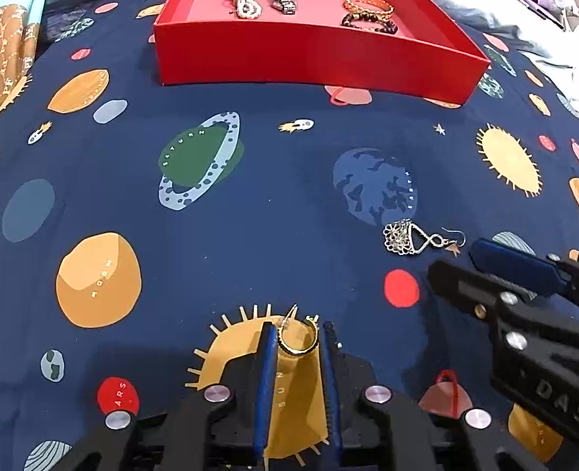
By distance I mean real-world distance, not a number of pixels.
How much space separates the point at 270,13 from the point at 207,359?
1.009 ft

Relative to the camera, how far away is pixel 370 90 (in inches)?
8.73

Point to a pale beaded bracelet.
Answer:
(244,0)

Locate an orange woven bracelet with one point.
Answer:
(368, 4)

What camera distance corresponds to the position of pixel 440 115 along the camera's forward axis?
221mm

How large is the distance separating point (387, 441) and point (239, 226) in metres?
0.118

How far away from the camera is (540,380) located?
0.065m

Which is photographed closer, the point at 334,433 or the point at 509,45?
the point at 334,433

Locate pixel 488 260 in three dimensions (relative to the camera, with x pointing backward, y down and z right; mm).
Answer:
(-157, 13, 110)

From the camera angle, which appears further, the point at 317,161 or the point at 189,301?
the point at 317,161

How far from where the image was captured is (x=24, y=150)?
0.537 feet

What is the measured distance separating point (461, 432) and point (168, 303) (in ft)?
0.398

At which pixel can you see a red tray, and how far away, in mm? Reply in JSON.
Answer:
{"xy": [318, 51], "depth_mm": 189}

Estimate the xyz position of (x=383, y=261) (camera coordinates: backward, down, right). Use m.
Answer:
(-0.158, 0.013, 0.047)

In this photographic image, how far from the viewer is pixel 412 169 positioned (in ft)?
0.622

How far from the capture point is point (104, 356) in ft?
0.387

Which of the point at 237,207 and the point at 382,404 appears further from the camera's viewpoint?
the point at 237,207

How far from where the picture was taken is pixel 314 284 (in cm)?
14.8

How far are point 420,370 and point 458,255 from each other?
7.0 centimetres

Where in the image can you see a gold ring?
(296, 338)

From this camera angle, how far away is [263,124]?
0.191m
